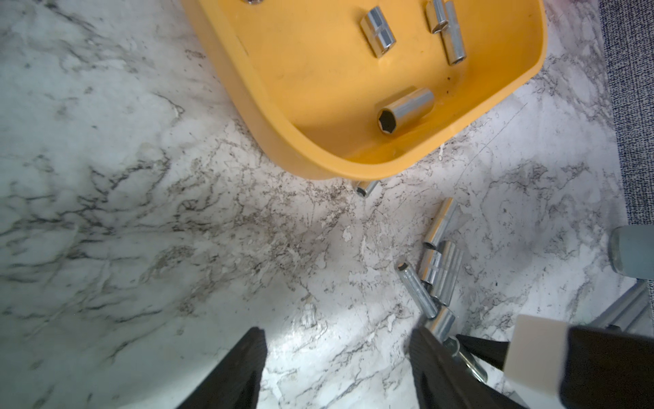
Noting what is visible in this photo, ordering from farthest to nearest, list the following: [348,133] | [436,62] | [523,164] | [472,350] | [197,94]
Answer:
[523,164], [436,62], [472,350], [348,133], [197,94]

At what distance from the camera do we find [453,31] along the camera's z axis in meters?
0.200

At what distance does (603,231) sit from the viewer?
14.29 inches

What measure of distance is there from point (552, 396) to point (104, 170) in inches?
9.68

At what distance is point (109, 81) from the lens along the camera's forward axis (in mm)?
106

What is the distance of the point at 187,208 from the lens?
0.381ft

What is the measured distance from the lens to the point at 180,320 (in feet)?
0.367

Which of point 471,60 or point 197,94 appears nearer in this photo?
point 197,94

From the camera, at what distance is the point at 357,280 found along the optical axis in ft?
0.516

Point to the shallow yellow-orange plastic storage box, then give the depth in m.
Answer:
(282,117), 0.076 m

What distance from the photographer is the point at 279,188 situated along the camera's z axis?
0.138m

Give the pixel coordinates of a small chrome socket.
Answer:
(366, 187)

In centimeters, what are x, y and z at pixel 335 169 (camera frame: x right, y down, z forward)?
(0.1, -1.3, 8.4)

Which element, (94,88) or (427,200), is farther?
(427,200)

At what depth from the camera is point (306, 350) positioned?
13.8 centimetres

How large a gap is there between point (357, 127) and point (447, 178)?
0.328 feet

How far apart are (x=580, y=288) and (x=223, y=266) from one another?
1.473 ft

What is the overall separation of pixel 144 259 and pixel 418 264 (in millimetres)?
176

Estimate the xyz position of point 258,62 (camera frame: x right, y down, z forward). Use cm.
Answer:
(-4.3, -8.0, 13.3)
